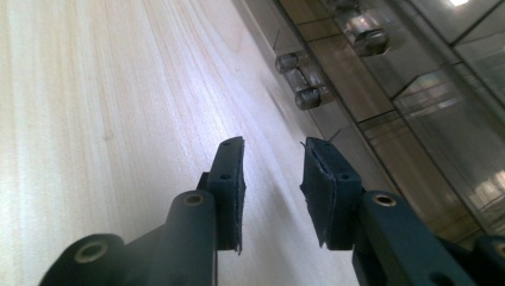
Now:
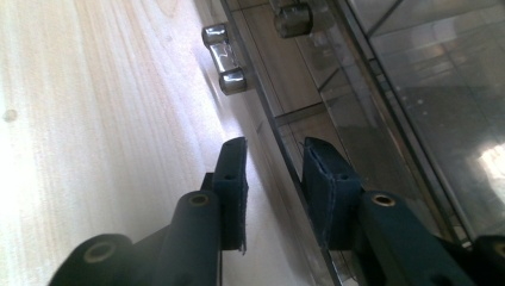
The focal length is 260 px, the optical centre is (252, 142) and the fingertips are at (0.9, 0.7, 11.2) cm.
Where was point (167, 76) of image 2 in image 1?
[239, 99]
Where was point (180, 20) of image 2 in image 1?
[245, 55]
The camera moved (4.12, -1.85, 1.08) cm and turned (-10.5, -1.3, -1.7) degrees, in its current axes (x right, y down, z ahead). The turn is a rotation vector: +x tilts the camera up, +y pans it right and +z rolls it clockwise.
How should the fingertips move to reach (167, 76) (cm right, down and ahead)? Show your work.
In image 1: (239, 99)
Lens distortion: small
Corrected for the turn = (239, 99) rotated by (10.5, 1.3, 1.7) degrees = (247, 48)
Disparity in x = 247 − 167 = 80 px
Pixels from centre = 247 − 252 = -5 px
Depth = (focal length × move right − pixels from centre × move ahead) ÷ disparity = (260 × 4.12 − (-5) × 1.08) ÷ 80 = (1071.2 − (-5.4)) ÷ 80 = 1076.6 ÷ 80 = 13.5 cm
Right of the camera = (x − centre x) × depth ÷ focal length = (167 − 252) × 13.5 ÷ 260 = -4.4 cm
Down from the camera = (y − centre y) × depth ÷ focal length = (76 − 142) × 13.5 ÷ 260 = -3.4 cm
Offset = (right, down, depth) − fingertips = (-4.4, -3.4, 13.5) − (0.9, 0.7, 11.2) = (-5.3, -4.1, 2.3) cm
Is that point where the fingertips would close? no
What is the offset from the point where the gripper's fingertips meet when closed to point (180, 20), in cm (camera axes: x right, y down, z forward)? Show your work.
In image 1: (245, 55)
Lens distortion: small
Corrected for the turn = (245, 55) rotated by (10.5, 1.3, 1.7) degrees = (254, -2)
Disparity in x = 254 − 180 = 74 px
Pixels from centre = 254 − 252 = 2 px
Depth = (focal length × move right − pixels from centre × move ahead) ÷ disparity = (260 × 4.12 − 2 × 1.08) ÷ 74 = (1071.2 − 2.16) ÷ 74 = 1069.04 ÷ 74 = 14.4 cm
Right of the camera = (x − centre x) × depth ÷ focal length = (180 − 252) × 14.4 ÷ 260 = -4.0 cm
Down from the camera = (y − centre y) × depth ÷ focal length = (20 − 142) × 14.4 ÷ 260 = -6.8 cm
Offset = (right, down, depth) − fingertips = (-4.0, -6.8, 14.4) − (0.9, 0.7, 11.2) = (-4.9, -7.5, 3.2) cm
Is that point where the fingertips would close? no
